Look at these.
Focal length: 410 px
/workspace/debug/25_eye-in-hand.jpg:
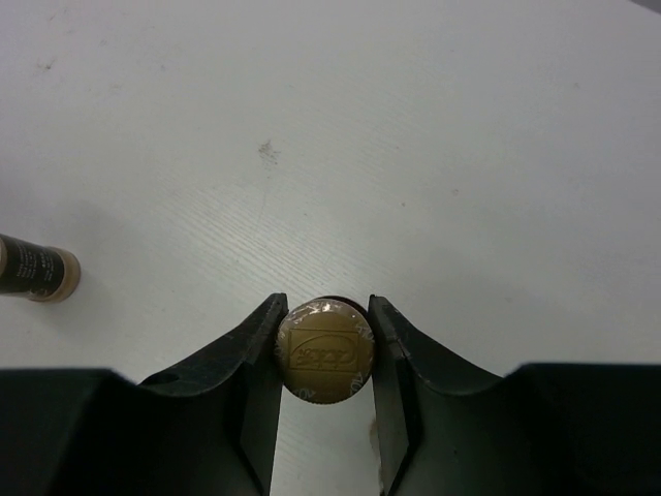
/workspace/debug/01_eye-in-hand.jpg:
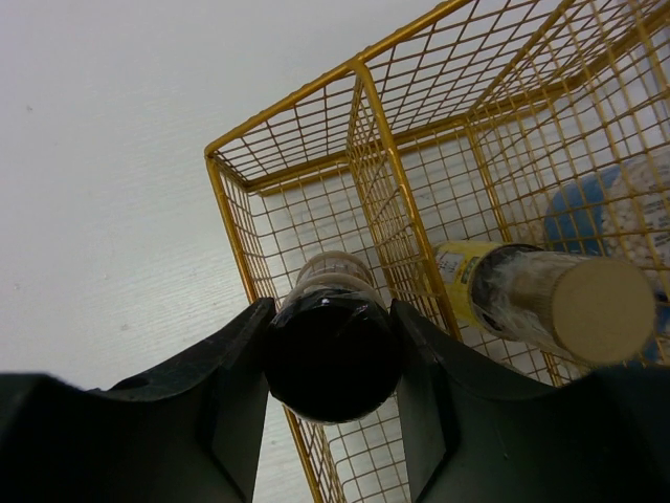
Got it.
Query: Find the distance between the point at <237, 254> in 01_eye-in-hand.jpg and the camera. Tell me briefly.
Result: Approximately 0.174m.
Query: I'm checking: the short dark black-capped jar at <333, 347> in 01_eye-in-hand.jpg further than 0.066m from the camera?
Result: Yes.
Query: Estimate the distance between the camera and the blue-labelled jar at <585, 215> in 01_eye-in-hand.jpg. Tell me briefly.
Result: It's roughly 0.175m from the lens.
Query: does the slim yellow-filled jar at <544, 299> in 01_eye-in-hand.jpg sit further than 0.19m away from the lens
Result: No.
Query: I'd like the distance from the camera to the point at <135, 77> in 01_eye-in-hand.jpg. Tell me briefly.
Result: The point at <135, 77> in 01_eye-in-hand.jpg sits about 0.300m away.
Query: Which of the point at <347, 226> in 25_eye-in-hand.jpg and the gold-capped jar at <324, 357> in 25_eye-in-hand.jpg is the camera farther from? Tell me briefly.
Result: The point at <347, 226> in 25_eye-in-hand.jpg sits farther back.
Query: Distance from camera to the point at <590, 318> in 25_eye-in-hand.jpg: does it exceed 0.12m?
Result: Yes.
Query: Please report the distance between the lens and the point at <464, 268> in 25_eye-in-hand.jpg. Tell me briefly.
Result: The point at <464, 268> in 25_eye-in-hand.jpg sits about 0.283m away.
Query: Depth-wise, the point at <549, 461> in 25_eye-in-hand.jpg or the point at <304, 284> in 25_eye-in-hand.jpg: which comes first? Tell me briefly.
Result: The point at <549, 461> in 25_eye-in-hand.jpg is nearer the lens.
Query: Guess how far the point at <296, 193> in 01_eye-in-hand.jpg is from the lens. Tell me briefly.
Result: 0.293m.
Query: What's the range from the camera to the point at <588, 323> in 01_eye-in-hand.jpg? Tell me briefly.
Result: 0.105m.
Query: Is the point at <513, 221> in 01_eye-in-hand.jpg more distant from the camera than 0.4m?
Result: No.
